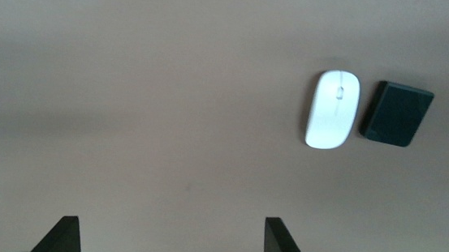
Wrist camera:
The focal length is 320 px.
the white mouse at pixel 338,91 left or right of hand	Right
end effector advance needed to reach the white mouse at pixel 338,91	25.2 cm
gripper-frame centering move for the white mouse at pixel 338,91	20.1 cm right, 7.2 cm up
